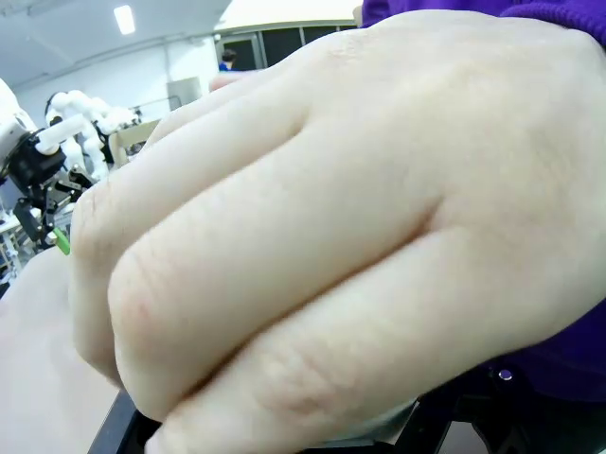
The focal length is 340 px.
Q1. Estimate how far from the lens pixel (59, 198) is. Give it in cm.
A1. It's about 40.7 cm away.

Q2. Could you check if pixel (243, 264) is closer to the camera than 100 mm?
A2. Yes.

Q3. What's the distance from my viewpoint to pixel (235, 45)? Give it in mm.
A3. 5497 mm or so.

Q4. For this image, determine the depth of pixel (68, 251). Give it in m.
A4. It's roughly 0.400 m from the lens.

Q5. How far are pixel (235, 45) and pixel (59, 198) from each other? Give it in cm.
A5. It's about 616.1 cm.

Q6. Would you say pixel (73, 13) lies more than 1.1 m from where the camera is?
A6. Yes.

